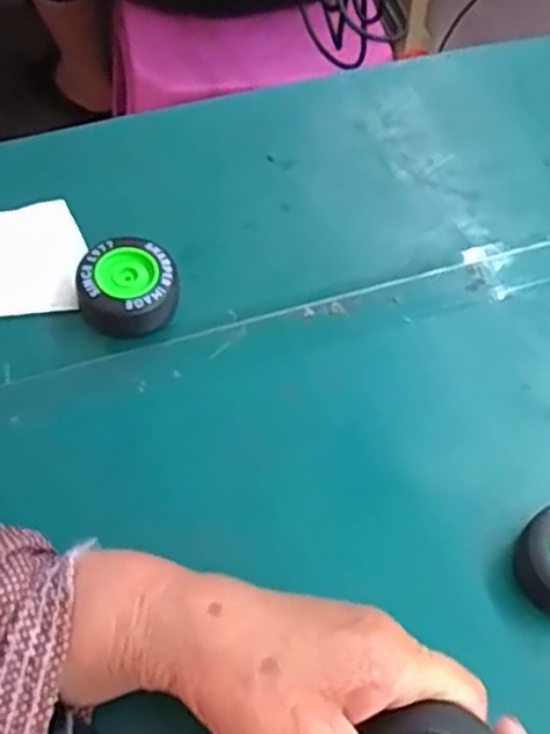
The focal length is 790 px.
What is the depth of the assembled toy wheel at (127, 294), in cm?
39.4
